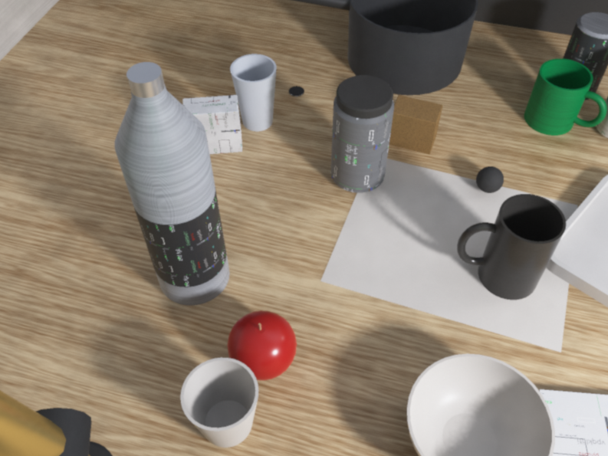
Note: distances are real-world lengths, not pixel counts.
Query: Can you estimate how far the spot at pixel [424, 83] is from the spot at pixel [507, 329]?
Result: 43.5 cm
Query: Next, the distance between the spot at pixel [104, 450] and the cup at [221, 400].
Result: 12.7 cm
Query: depth from camera for the box at [218, 122]
Result: 87.6 cm
Query: Which of these two is further from the camera: the cup at [221, 400], the jar at [361, 132]?
Result: the jar
